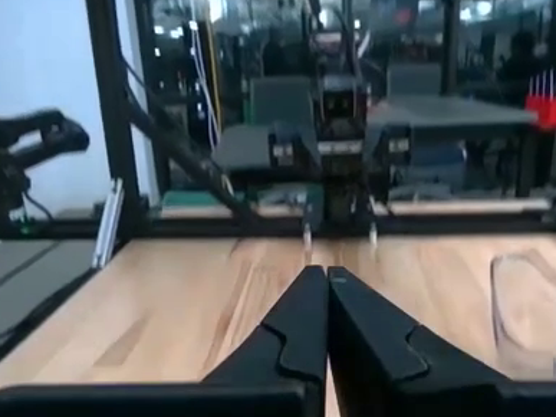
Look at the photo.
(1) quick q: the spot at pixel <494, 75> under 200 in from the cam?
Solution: yep
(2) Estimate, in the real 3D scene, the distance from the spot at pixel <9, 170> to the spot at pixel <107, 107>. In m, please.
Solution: 0.238 m
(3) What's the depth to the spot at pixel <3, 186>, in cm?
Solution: 82.9 cm
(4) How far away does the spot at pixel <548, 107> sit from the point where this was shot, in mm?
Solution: 2260 mm
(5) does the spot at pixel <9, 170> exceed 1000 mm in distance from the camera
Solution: nope
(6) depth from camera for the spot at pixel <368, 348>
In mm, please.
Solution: 69 mm
